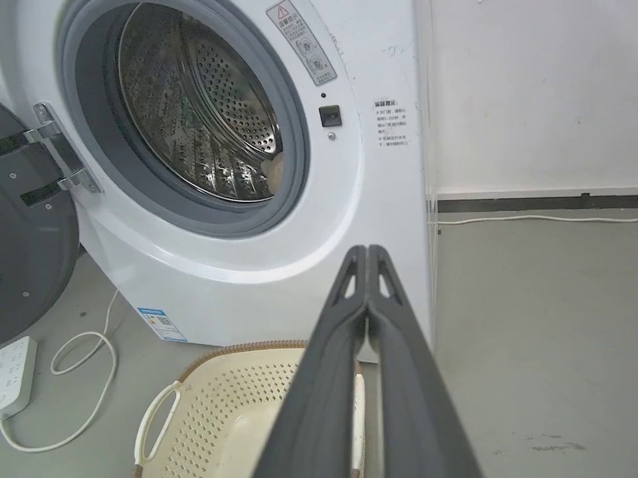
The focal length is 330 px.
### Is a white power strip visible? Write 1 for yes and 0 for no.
1

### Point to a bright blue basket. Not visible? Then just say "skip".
skip

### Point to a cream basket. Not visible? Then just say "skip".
<228, 411>

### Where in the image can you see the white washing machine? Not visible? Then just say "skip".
<254, 265>

